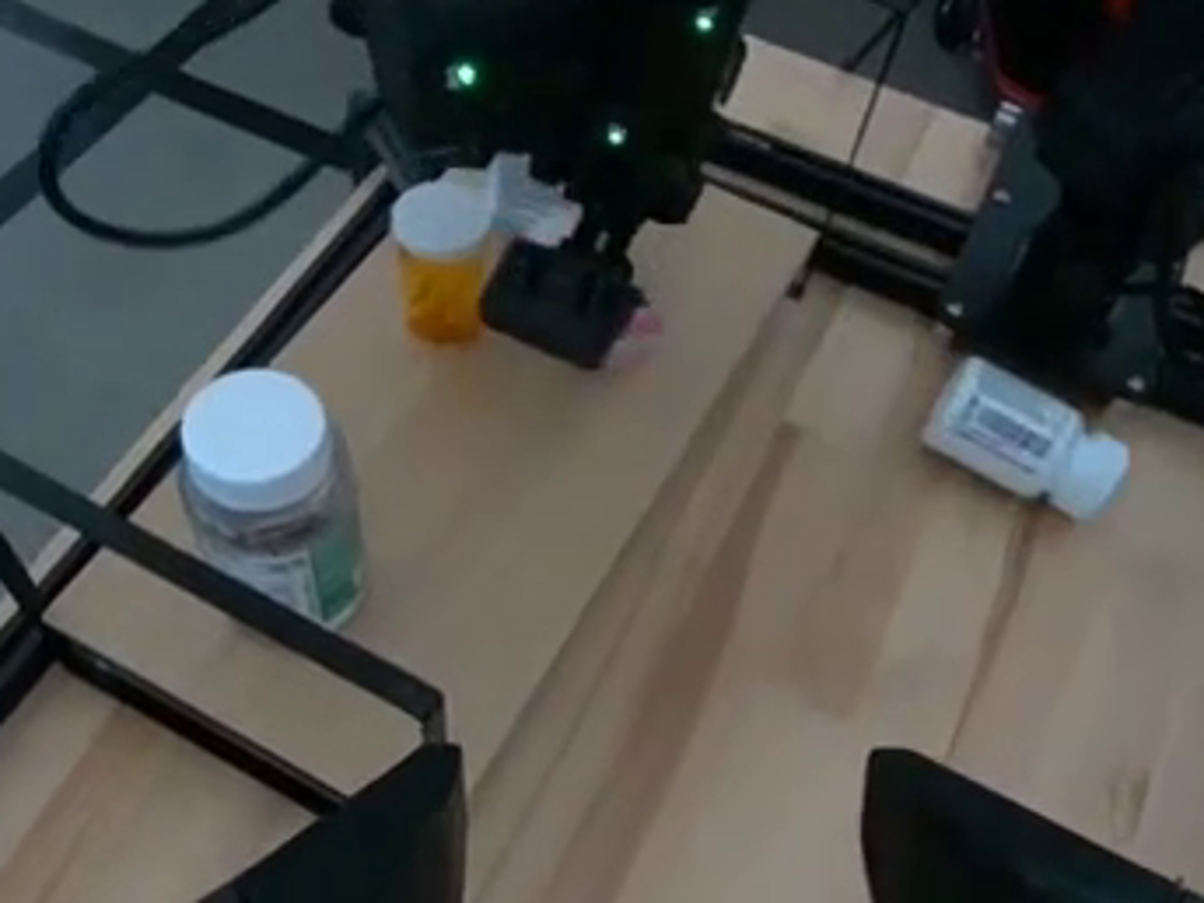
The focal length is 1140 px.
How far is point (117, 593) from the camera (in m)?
0.48
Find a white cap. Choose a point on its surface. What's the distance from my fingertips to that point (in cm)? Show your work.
Where the fingertips would meet: at (682, 810), depth ≈ 11.0 cm
White cap: at (257, 421), depth ≈ 39.3 cm
Ahead = object depth − fingertip depth = 39.3 − 11.0 = 28.3 cm
Right of the fingertips ≈ -12.1 cm
Down from the fingertips ≈ -8.5 cm
Straight-line distance = √(ahead² + right² + down²) = √(28.3² + (-12.1)² + (-8.5)²) = 31.9 cm
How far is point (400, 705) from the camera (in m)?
0.32
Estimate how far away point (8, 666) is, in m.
0.50
